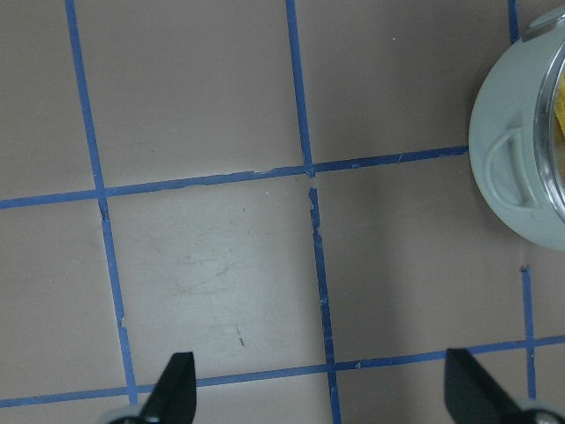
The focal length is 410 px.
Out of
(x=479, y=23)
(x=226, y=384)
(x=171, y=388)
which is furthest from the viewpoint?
(x=226, y=384)

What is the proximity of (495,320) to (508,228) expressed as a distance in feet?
0.363

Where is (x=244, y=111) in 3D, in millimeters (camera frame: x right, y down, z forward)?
(-47, -111, 454)

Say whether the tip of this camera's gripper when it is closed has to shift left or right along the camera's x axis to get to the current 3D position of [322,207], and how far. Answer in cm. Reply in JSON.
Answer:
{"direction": "right", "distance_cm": 3.0}

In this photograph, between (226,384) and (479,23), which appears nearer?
(479,23)

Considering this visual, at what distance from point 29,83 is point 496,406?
1.699ft

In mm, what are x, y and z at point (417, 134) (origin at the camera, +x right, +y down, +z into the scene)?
(147, -86, 459)

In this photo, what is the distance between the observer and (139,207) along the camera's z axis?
46.6 centimetres

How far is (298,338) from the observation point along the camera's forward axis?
0.485 meters

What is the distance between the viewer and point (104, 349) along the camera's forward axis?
1.590 ft

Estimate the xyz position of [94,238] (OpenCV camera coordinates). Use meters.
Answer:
(-0.220, 0.032, 0.469)

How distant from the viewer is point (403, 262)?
47.6 centimetres

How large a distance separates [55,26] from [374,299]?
0.470 m

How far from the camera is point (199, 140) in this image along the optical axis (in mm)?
458

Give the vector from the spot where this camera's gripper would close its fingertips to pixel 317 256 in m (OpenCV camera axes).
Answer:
(0.024, -0.006, 0.314)

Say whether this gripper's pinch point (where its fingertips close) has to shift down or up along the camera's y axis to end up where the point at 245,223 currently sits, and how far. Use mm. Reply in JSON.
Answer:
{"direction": "up", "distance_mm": 44}

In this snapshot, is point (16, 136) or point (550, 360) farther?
point (550, 360)

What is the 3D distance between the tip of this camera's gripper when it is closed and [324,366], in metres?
0.354

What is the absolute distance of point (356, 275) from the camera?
0.477 m

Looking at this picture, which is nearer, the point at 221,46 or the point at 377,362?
the point at 221,46

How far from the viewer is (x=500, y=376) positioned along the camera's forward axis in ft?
1.615

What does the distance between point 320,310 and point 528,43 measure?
341 mm

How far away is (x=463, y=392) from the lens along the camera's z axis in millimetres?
129

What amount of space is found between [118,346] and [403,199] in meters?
0.377

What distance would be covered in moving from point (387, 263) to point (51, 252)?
39.0 centimetres

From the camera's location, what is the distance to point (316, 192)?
46.5 cm

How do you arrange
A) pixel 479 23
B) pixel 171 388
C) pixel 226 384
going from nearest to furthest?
1. pixel 171 388
2. pixel 479 23
3. pixel 226 384
